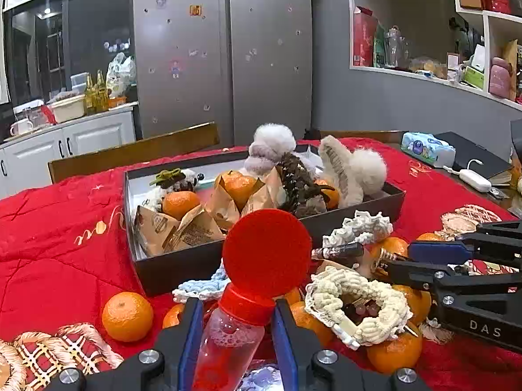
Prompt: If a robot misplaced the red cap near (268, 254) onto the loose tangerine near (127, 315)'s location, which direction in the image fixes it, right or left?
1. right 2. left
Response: 1. right

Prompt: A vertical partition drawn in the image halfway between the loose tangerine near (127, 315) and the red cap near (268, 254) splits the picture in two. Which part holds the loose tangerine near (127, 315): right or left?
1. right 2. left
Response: 2. left

